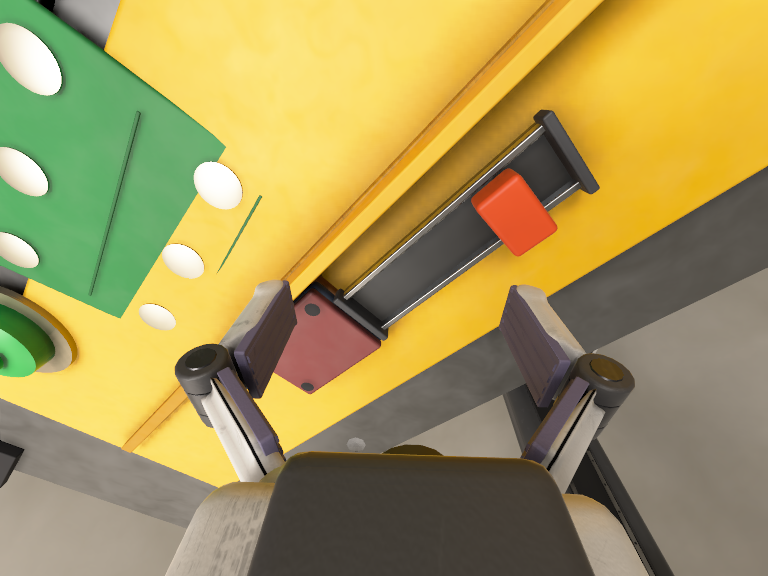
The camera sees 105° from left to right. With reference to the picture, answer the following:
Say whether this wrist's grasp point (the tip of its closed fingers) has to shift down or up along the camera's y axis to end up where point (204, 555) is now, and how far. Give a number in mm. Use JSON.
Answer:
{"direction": "down", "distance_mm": 31}

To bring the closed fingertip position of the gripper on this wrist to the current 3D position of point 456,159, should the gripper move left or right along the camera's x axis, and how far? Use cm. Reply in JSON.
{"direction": "right", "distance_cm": 5.3}

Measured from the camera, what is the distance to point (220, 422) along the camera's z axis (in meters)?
0.081

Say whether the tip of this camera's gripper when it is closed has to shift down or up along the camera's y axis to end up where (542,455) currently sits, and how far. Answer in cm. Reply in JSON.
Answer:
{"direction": "down", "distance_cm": 3.2}

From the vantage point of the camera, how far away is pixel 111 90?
226 millimetres

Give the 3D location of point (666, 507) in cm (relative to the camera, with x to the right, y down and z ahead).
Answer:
(88.4, 68.7, 92.1)

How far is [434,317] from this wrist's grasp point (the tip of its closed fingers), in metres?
0.207

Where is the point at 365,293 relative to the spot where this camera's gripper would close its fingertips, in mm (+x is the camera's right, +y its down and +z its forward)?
(-26, -1, 170)

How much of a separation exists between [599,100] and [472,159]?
0.310 ft

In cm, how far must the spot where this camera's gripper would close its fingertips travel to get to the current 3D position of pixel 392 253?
13.8

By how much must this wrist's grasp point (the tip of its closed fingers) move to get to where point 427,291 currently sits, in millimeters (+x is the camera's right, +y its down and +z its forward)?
(36, -4, 154)

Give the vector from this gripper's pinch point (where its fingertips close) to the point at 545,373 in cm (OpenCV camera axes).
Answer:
(4.8, 2.1, -3.8)

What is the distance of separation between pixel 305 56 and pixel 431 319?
0.262 metres

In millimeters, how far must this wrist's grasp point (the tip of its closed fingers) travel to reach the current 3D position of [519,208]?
126

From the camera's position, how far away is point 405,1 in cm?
19.2

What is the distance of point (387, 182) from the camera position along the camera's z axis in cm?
20.7

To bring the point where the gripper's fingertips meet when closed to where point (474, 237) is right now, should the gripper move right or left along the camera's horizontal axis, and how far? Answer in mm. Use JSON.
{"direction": "right", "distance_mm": 75}

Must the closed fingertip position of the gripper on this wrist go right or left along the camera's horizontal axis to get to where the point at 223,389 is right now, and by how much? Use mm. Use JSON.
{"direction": "left", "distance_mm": 52}

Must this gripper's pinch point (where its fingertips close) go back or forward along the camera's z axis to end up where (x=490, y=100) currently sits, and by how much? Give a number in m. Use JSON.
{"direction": "forward", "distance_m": 0.033}

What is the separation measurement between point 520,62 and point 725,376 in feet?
4.765
